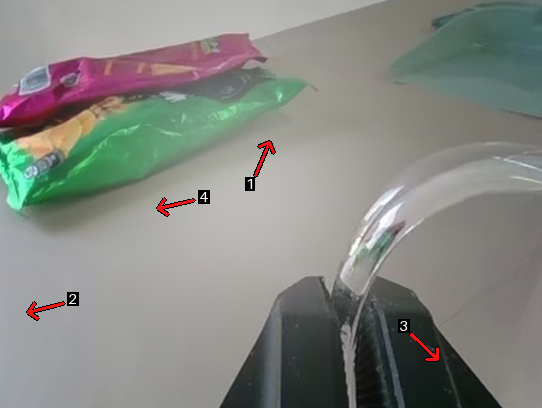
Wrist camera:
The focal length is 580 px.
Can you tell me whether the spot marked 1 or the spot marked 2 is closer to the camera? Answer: spot marked 2
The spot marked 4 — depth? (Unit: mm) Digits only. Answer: 323
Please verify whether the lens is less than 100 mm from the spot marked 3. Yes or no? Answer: Yes
